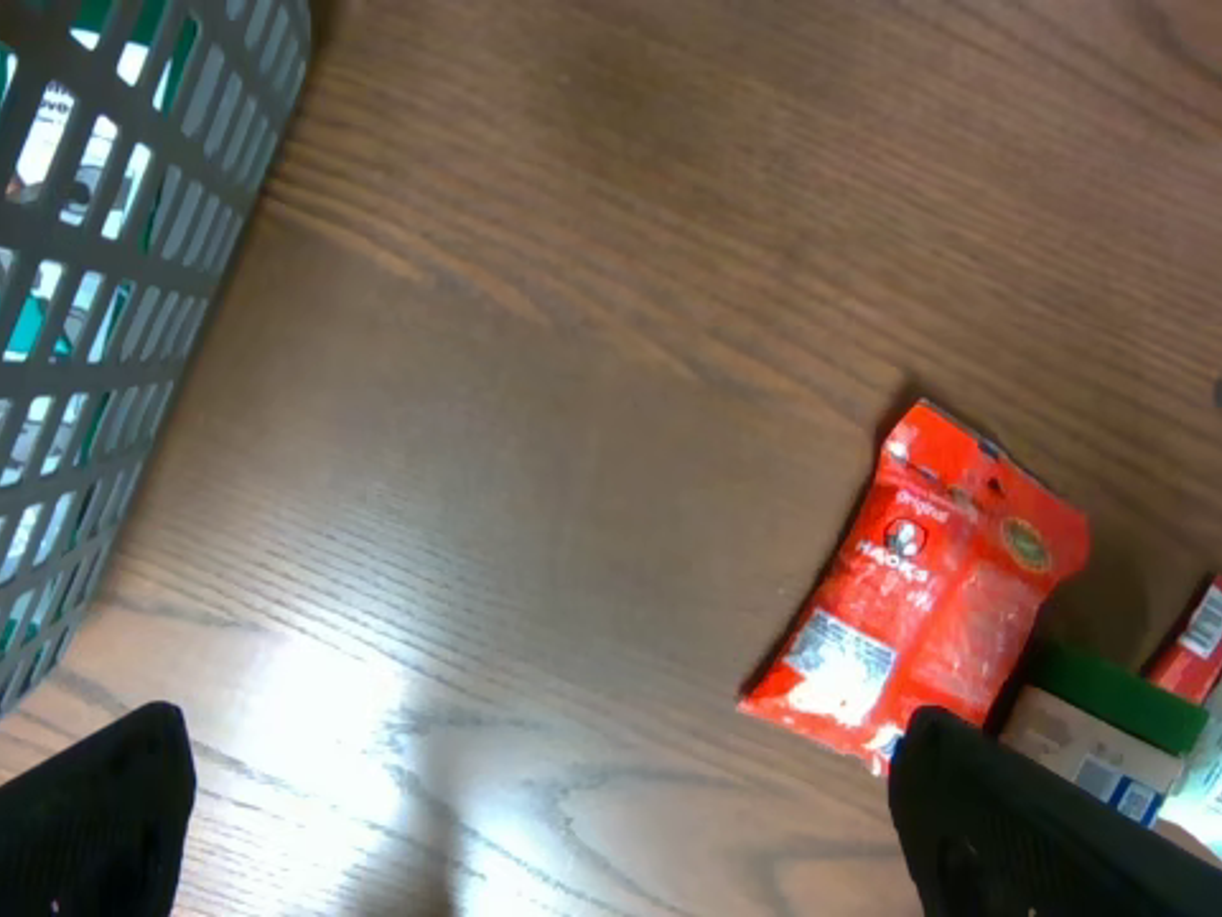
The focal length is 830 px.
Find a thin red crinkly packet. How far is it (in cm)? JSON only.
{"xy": [963, 546], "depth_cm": 37.3}
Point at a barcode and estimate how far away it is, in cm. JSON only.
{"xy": [1210, 620], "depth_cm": 40.7}
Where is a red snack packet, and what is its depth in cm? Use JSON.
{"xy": [1187, 666], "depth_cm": 40.6}
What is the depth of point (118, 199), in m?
0.231
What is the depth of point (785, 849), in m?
0.416
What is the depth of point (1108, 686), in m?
0.361
